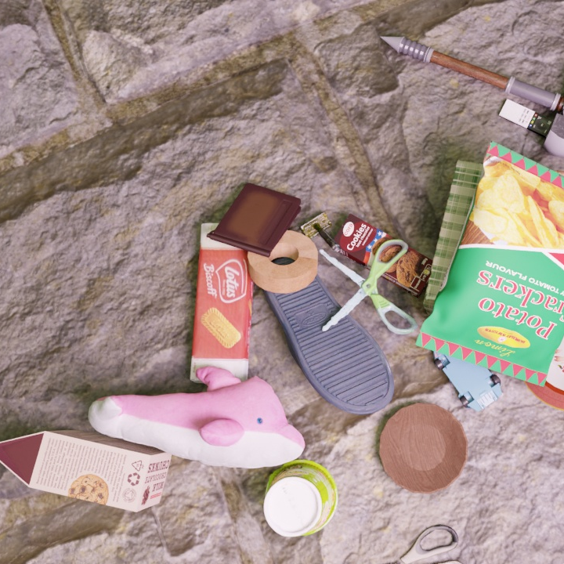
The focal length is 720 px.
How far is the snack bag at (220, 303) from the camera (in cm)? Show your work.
Opposite edges: (210, 223), (198, 382)
Actual size ≈ 22.1 cm
Size in pixels = √((210 - 198)² + (382 - 223)²) = 159 px
Distance = focal length × actual size / size in pixels = 720 × 22.1 / 159 = 100.1 cm
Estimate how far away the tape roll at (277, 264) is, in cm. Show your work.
Opposite edges: (247, 262), (318, 262)
Actual size ≈ 9.5 cm
Size in pixels = 318 - 247 = 71 px
Distance = focal length × actual size / size in pixels = 720 × 9.5 / 71 = 96.3 cm
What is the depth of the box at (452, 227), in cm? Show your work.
Opposite edges: (468, 161), (430, 312)
Actual size ≈ 20.8 cm
Size in pixels = √((468 - 430)² + (312 - 161)²) = 156 px
Distance = focal length × actual size / size in pixels = 720 × 20.8 / 156 = 96.0 cm
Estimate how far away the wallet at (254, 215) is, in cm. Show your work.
Opposite edges: (207, 236), (300, 200)
Actual size ≈ 13.7 cm
Size in pixels = √((300 - 207)² + (236 - 200)²) = 100 px
Distance = focal length × actual size / size in pixels = 720 × 13.7 / 100 = 98.6 cm
